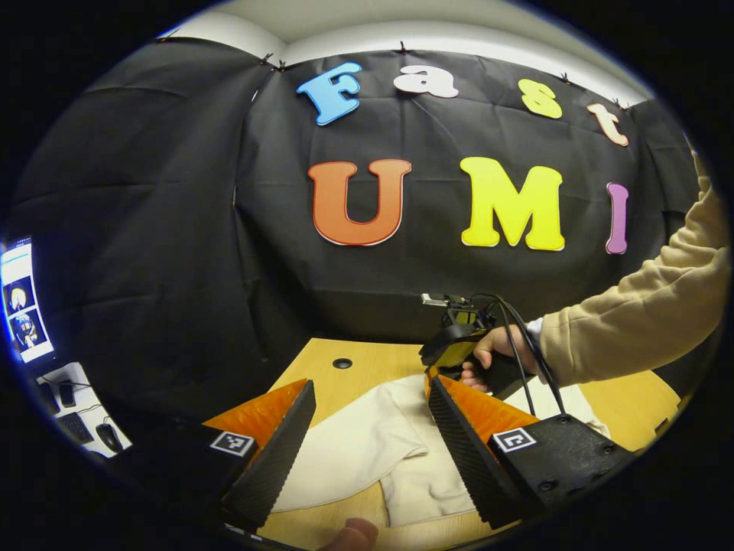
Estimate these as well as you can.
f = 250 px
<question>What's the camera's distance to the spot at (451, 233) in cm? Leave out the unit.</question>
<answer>64.7</answer>
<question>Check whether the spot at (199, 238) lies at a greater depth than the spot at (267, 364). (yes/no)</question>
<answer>No</answer>
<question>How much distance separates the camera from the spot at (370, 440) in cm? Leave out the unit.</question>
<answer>33.7</answer>
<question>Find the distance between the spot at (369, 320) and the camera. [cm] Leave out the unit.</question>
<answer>74.5</answer>
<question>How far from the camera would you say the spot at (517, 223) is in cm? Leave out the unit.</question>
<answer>60.3</answer>
